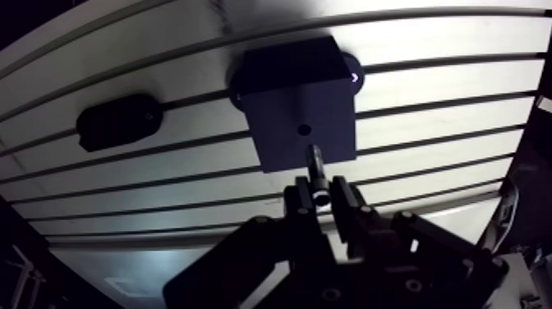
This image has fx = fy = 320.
Q: Check whether the camera can see a bolt. True or false?
A: true
Q: In this photo, does the dark block @ (300, 103) lie less than 100 mm from the point the shot was taken from? True or false? Answer 'n/a' if you can't see it.
A: false
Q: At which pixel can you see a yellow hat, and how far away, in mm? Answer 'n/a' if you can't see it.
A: n/a
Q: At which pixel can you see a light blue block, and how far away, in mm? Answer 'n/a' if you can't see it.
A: n/a
